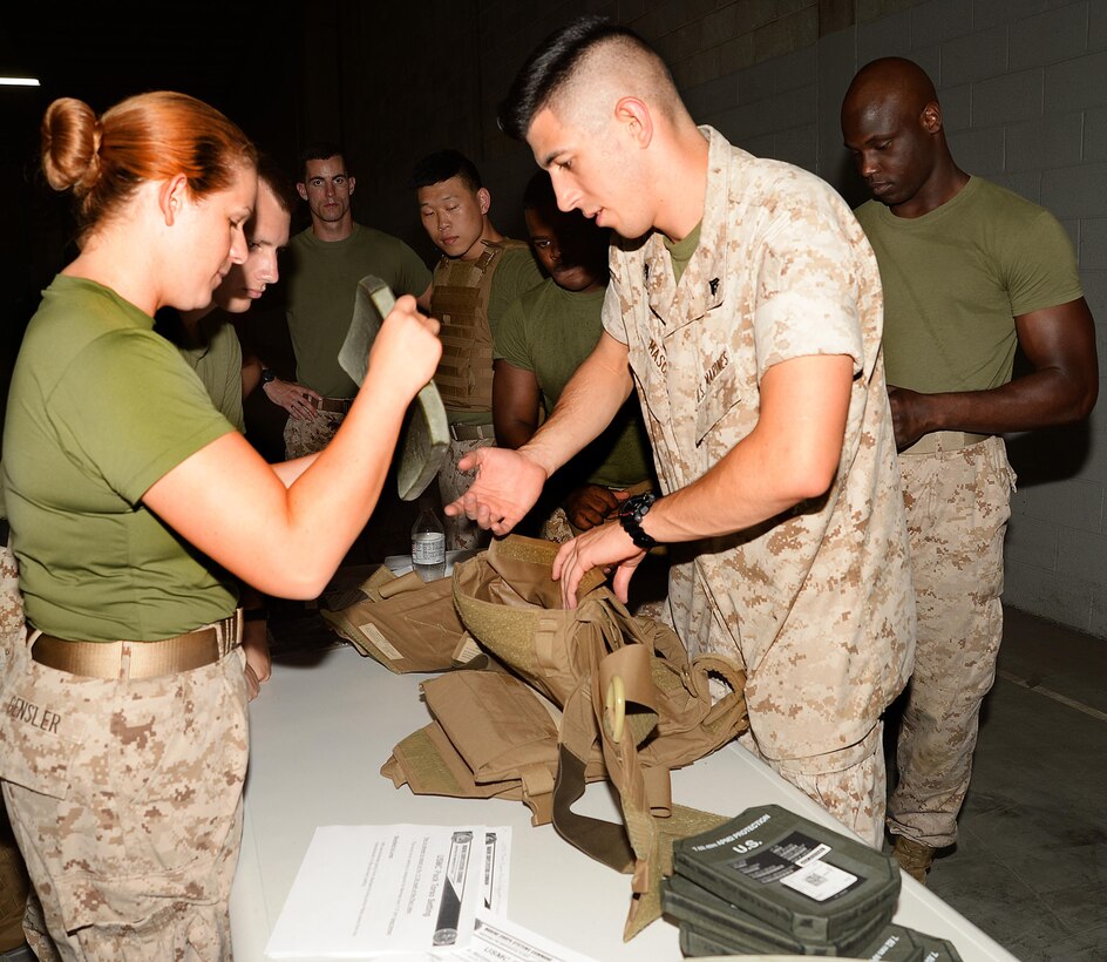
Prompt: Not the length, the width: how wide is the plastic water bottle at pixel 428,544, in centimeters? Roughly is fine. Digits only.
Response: 7

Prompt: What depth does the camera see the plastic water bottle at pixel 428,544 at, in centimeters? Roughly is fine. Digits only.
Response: 346

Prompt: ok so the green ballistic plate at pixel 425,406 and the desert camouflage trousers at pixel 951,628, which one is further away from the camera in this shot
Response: desert camouflage trousers

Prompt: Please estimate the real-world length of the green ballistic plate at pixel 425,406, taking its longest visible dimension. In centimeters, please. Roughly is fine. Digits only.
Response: 30

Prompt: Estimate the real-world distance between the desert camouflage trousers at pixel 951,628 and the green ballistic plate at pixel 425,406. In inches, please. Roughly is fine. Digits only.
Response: 72

